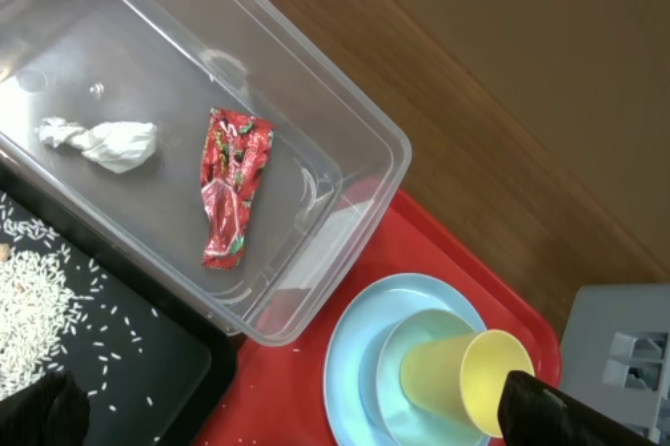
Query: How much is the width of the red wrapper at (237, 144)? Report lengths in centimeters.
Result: 4.3 cm
